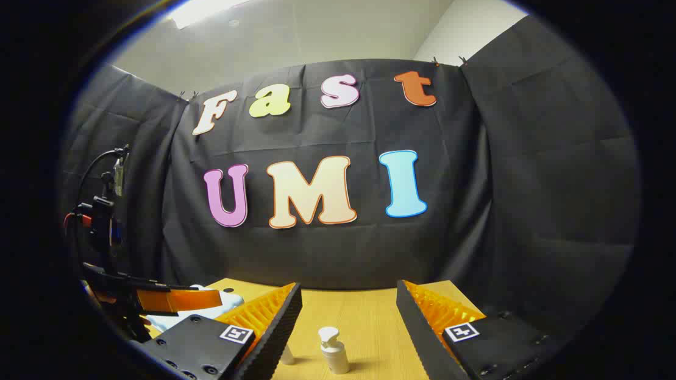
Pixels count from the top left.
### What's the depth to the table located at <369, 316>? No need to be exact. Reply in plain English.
Estimated at 54 cm.

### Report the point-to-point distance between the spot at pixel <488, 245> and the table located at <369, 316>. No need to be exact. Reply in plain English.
They're about 66 cm apart.

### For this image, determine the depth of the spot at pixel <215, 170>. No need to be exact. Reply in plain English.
About 91 cm.

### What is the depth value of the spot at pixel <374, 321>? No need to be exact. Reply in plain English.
Depth: 50 cm.

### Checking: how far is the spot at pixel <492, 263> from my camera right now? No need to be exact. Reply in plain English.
Roughly 66 cm from the viewpoint.

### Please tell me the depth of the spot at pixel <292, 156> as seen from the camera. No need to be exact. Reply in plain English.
91 cm.

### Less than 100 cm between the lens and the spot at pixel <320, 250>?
Yep

